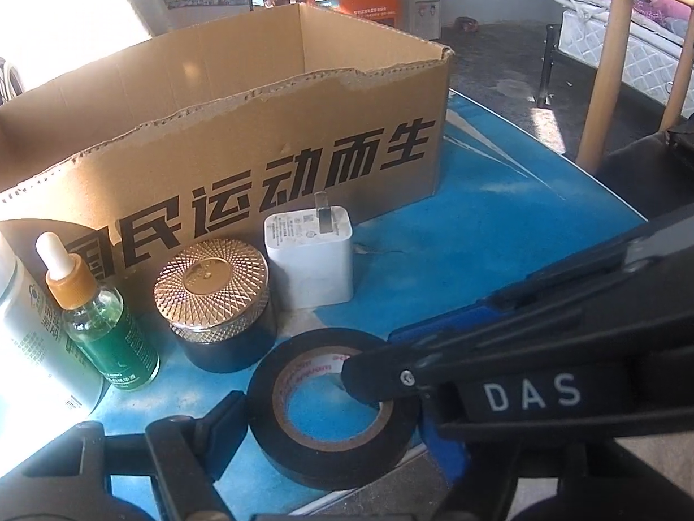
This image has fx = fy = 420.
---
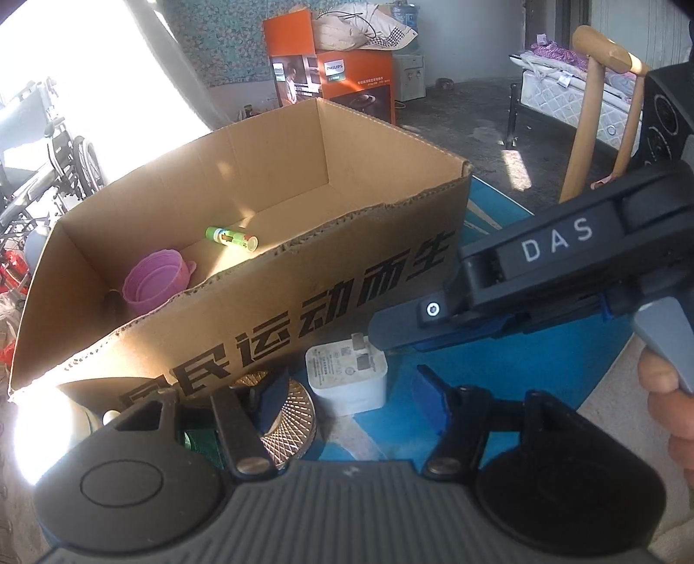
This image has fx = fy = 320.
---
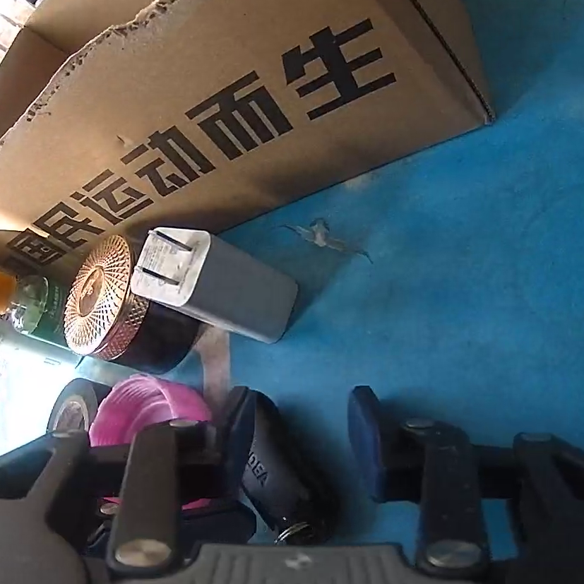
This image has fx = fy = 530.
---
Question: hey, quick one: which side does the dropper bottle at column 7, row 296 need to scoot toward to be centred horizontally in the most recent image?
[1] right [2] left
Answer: 1

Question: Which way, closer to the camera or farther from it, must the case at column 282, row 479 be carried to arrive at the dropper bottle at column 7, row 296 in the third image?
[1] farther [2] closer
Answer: 1

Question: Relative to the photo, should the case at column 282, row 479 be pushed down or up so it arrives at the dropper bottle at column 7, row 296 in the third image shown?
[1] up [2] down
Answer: 1

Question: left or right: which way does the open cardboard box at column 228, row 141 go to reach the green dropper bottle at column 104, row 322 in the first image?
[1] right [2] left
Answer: 2

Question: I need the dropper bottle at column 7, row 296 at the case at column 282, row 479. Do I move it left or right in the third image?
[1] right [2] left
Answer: 1

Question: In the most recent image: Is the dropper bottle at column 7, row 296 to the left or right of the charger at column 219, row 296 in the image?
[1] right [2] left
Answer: 2

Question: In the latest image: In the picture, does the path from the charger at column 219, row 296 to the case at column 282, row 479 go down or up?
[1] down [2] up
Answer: 1

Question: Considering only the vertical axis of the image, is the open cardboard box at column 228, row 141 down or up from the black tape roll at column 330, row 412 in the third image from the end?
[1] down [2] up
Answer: 2

